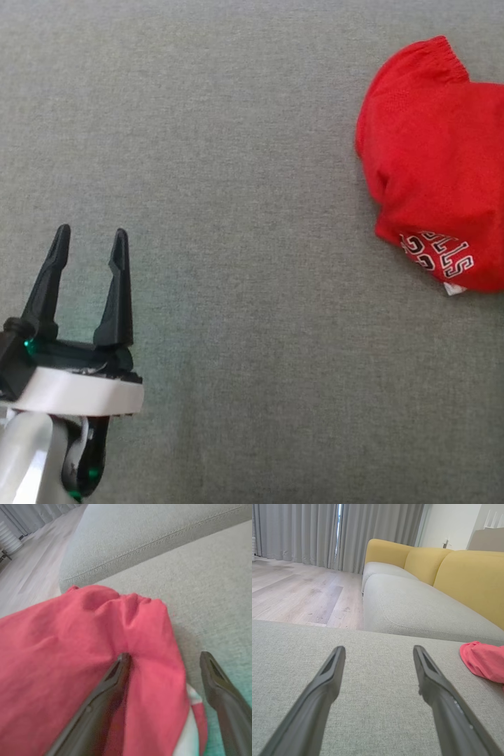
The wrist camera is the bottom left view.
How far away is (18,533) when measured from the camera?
3.336m

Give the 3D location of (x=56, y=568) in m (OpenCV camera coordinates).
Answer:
(-0.555, -0.499, 1.594)

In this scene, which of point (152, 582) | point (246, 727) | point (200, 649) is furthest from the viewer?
point (152, 582)

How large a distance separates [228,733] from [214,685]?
21 mm

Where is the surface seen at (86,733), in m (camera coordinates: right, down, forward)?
(-0.014, 0.037, 0.063)

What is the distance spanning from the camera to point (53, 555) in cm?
188.4

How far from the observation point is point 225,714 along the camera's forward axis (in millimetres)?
60

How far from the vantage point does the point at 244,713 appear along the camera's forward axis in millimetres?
56

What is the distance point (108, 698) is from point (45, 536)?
3008 millimetres

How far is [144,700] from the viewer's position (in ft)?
0.282

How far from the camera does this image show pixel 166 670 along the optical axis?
0.291ft

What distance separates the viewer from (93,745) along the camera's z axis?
0.061m

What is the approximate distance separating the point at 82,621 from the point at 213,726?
9.3cm

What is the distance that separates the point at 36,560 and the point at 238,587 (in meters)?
2.279

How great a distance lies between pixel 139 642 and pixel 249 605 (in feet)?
0.268

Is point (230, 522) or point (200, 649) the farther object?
point (230, 522)

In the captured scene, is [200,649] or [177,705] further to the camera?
[200,649]

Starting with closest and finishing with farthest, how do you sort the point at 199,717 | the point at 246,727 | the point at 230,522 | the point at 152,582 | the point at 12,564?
the point at 246,727
the point at 199,717
the point at 152,582
the point at 230,522
the point at 12,564

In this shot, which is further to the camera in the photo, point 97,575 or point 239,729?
point 97,575

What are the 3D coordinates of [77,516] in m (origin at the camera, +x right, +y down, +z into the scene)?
(-0.616, -1.491, 2.540)

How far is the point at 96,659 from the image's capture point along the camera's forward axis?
4.06 inches

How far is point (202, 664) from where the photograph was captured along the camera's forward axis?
88 millimetres

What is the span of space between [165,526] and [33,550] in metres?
2.497
